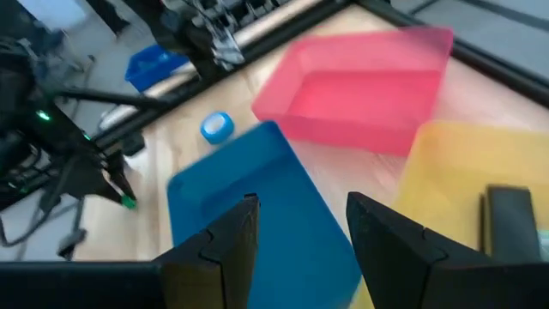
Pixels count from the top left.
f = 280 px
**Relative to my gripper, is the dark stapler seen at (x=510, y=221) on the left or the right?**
right

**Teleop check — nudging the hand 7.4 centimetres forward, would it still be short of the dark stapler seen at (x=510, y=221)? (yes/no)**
Yes.

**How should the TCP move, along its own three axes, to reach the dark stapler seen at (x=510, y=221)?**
18.6 centimetres to the right, 7.5 centimetres down, 10.1 centimetres forward.

